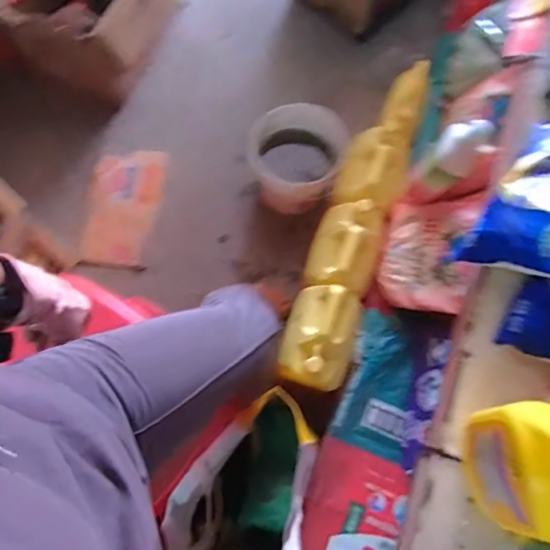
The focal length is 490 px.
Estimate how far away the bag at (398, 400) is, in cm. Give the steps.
Endpoints: (418, 311), (375, 455)
Actual size: about 28.6 cm
Apparent size = sqrt((418 - 375)^2 + (455 - 311)^2) = 150 px
Distance = focal length * actual size / apparent size = 490 * 28.6 / 150 = 93.4 cm
